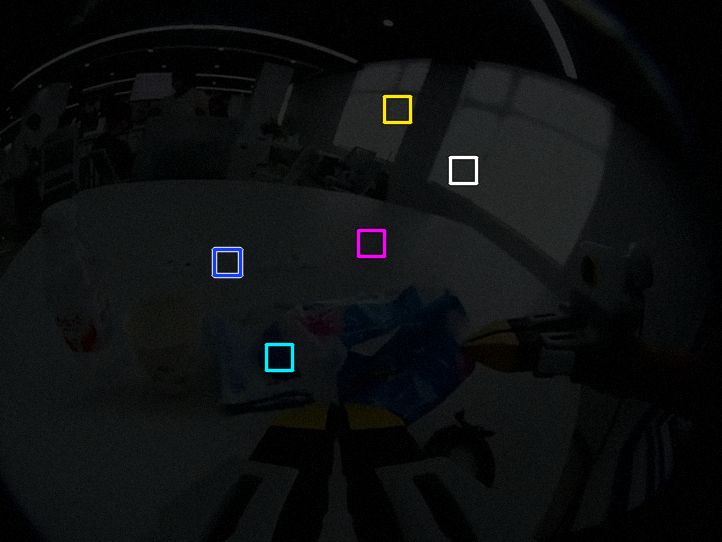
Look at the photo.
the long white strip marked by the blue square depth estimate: 0.4m.
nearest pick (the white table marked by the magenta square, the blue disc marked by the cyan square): The blue disc.
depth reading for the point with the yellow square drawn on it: 2.8m.
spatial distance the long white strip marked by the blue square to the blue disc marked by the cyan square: 0.2m.
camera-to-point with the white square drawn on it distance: 2.3m.
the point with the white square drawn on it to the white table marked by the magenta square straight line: 2.2m.
